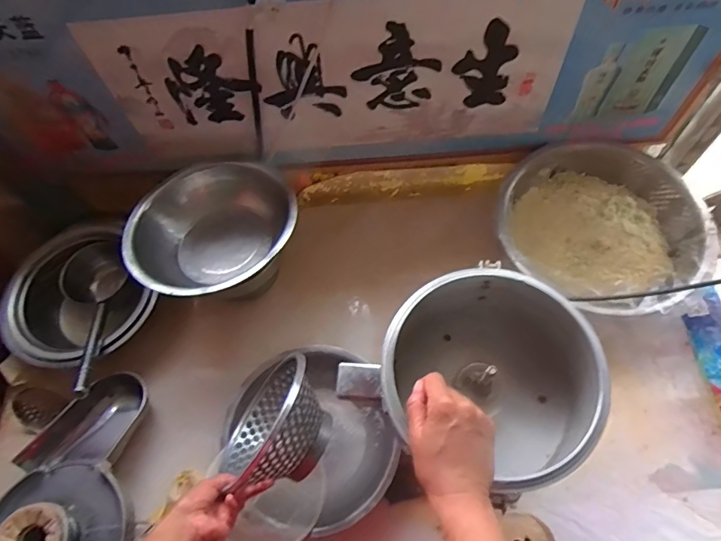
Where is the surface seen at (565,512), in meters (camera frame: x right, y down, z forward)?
(0.373, 0.440, 0.820)

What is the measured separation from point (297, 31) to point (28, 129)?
2.017 ft

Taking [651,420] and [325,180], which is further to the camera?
[325,180]

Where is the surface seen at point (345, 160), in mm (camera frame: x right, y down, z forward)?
(-34, -255, 1065)

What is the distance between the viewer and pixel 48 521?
73.3 centimetres

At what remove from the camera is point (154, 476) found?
87.5 cm

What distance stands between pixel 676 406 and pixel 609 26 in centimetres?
69.9

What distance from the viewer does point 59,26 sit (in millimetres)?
782

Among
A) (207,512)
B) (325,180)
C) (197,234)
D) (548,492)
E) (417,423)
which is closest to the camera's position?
(417,423)

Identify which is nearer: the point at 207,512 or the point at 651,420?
the point at 207,512

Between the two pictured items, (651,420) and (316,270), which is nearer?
(651,420)

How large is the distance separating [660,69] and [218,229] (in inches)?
36.30

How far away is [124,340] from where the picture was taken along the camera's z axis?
0.912 m

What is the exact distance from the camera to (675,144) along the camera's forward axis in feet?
3.372

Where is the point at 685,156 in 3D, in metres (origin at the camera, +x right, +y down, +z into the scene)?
(0.737, -0.258, 1.014)

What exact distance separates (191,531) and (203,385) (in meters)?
0.374

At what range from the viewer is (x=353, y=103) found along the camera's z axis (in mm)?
911

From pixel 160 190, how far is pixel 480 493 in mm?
785

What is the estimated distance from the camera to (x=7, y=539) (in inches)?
28.72

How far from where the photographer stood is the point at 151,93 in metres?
0.874

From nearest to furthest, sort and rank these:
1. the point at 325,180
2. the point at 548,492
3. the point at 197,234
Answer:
the point at 548,492 → the point at 197,234 → the point at 325,180

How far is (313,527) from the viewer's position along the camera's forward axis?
75.3 centimetres

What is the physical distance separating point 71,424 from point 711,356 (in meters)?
1.252
